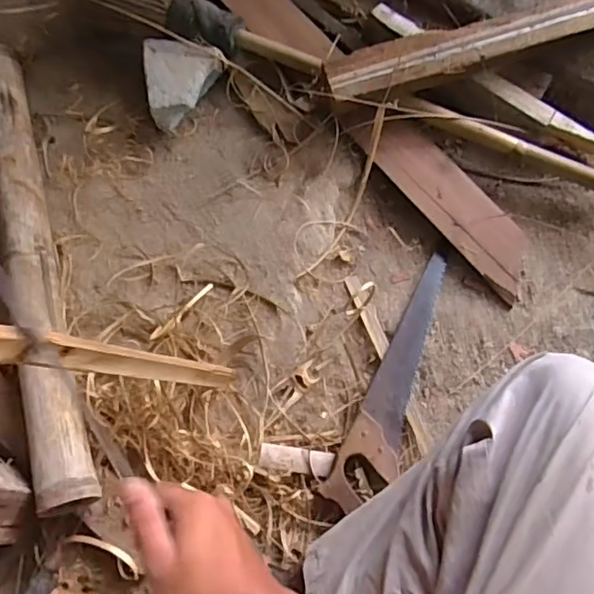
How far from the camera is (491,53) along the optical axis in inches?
31.16

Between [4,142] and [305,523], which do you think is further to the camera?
[4,142]

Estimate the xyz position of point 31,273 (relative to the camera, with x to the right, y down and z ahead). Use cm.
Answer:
(-33.2, -3.0, 74.9)

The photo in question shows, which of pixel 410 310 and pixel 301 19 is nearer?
pixel 410 310

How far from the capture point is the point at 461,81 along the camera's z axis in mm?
845

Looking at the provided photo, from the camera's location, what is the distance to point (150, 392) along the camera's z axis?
0.699m

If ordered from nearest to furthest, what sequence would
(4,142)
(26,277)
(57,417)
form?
(57,417) < (26,277) < (4,142)

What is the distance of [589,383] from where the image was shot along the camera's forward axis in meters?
0.491

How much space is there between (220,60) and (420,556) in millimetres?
709

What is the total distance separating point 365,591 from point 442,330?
14.16 inches

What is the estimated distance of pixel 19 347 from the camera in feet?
1.371

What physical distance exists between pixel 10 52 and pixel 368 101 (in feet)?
1.903

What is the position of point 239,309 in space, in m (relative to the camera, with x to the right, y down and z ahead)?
(-0.077, 0.017, 0.787)

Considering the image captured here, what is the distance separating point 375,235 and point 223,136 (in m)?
0.278

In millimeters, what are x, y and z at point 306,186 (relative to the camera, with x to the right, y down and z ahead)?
(15, -161, 846)

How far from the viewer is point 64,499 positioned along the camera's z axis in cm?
63.8

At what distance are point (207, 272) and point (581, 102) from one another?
23.90 inches

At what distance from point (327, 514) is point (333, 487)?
0.129ft

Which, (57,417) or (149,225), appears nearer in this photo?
(57,417)

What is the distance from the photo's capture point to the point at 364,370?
778mm

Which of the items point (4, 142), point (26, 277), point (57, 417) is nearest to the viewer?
point (57, 417)

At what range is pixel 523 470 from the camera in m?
0.473

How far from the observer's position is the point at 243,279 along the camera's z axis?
804mm
